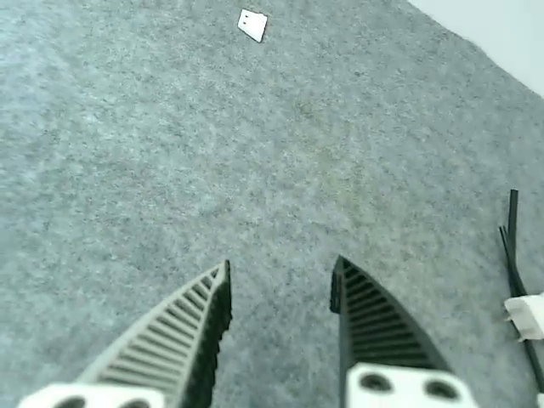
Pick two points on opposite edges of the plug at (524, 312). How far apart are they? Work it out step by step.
Actual size ≈ 2.5 cm
Endpoints: (523, 296), (526, 339)
Size in the image = √((526 − 523)² + (339 − 296)²) = 43 px
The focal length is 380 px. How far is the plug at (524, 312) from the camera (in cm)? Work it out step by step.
Distance from the camera = focal length × actual size ÷ size in the image = 380 × 2.5 ÷ 43 = 22.1 cm
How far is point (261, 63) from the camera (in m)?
0.278
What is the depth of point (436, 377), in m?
0.077
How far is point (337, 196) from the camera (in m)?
0.242
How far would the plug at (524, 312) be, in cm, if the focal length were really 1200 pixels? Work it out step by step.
Distance from the camera = focal length × actual size ÷ size in the image = 1200 × 2.5 ÷ 43 = 69.8 cm
